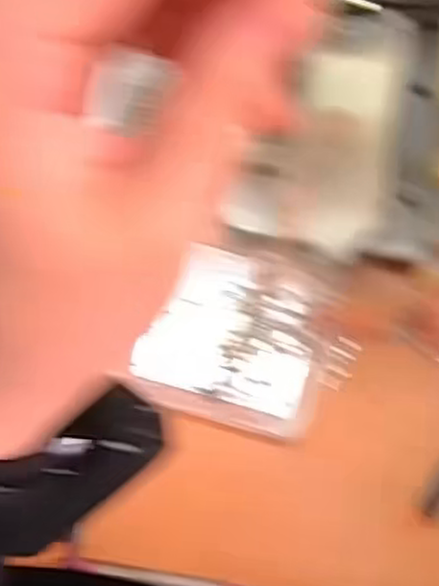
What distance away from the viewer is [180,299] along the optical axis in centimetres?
40.1

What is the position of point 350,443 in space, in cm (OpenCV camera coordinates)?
(6.8, 7.9, 37.3)

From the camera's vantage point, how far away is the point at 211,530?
1.218 ft

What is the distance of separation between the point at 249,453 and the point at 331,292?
0.100 meters

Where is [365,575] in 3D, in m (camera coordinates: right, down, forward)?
(0.073, 0.142, 0.355)

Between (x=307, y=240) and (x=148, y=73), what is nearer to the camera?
(x=148, y=73)

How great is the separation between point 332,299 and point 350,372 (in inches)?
1.65

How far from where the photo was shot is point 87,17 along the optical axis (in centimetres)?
14.3

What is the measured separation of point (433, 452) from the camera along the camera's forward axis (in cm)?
36.7

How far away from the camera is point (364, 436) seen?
0.374 m

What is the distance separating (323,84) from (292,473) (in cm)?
21.3

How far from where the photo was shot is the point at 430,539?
14.02 inches

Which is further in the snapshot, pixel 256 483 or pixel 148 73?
pixel 256 483

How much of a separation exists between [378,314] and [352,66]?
0.449 feet

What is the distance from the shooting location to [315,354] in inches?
15.48

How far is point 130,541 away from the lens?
1.207 feet

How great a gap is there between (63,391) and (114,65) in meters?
0.079

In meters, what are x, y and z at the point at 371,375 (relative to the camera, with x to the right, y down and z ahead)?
(0.081, 0.044, 0.385)

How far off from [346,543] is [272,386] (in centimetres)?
8.9

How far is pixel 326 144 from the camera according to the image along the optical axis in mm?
405
